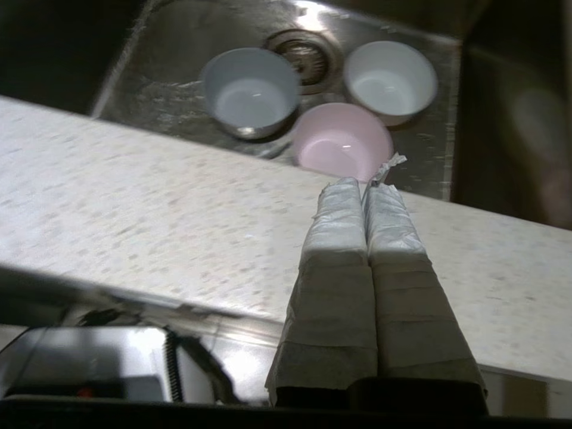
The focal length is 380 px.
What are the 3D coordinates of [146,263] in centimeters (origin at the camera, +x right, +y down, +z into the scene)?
(-7.9, 2.8, 22.7)

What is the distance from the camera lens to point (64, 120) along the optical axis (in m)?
0.26

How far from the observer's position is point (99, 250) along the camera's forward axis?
228mm

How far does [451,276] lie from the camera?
0.744 feet

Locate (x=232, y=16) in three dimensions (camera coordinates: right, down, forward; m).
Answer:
(-0.079, -0.298, 0.588)

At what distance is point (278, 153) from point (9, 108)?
0.30 meters

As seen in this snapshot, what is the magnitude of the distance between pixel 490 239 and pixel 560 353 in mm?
77

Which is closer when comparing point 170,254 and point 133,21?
point 170,254

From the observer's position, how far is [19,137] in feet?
0.82

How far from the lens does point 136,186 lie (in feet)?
0.80

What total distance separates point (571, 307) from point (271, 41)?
20.19 inches

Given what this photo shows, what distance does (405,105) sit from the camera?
0.54 m

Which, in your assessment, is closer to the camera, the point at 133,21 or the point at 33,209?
the point at 33,209

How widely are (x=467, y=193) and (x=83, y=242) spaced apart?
1.342 ft

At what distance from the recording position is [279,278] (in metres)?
0.23

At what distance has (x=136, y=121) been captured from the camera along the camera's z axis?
0.52 metres
